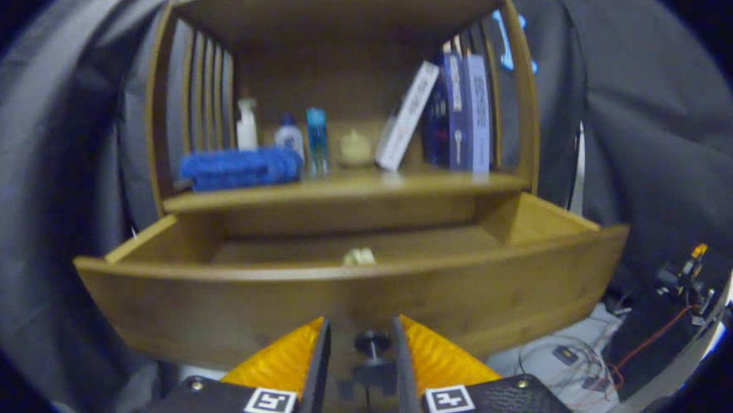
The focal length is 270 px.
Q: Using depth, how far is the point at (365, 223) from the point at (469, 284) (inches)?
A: Roughly 13.8 inches.
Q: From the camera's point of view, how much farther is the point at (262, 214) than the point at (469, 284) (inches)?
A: Just about 12.6 inches.
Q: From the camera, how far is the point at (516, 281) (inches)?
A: About 6.1 inches.
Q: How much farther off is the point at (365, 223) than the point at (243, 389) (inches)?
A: About 17.1 inches.
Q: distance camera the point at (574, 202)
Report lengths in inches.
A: 37.3 inches or so.
